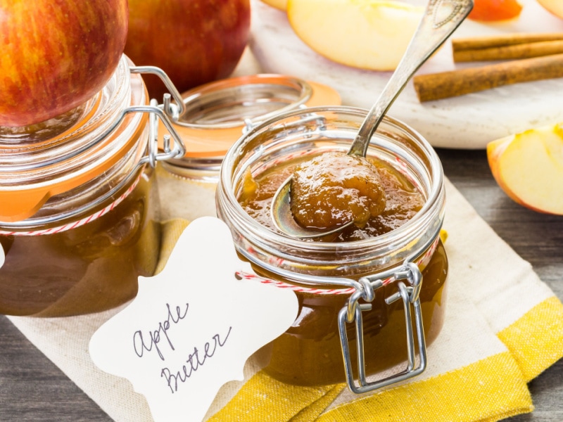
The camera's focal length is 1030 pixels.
Find the depth of the apple butter on spoon at column 336, row 191. Use centimeters. Leave out the unit.
Answer: 37.3
From the camera, how far is the jar rim at column 358, row 245, in centimeters? Leave out the unit.
Answer: 35.4
So how far is the jar rim at column 358, row 245 from the apple butter on spoon at column 336, row 191, in centimeters? Leave out the unit.
Answer: 2.8
Estimate depth: the clear glass jar with apple butter at column 353, row 263. Use centimeters. Leave out the unit.
Answer: 36.0
Does the point at column 32, row 7 or the point at column 556, row 320 sit farther from the camera?
Answer: point at column 556, row 320
Next, the distance between the clear glass jar with apple butter at column 353, row 263 and the point at column 556, row 320. Use centimeters. Leave out the unit.
Answer: 11.4
Guess how far the point at column 452, row 349 is from the lens. Use centimeters. Leave out the unit.
Answer: 41.6
30 cm: is the point at column 467, row 295 farther than that from the camera? (Y/N)
Answer: Y
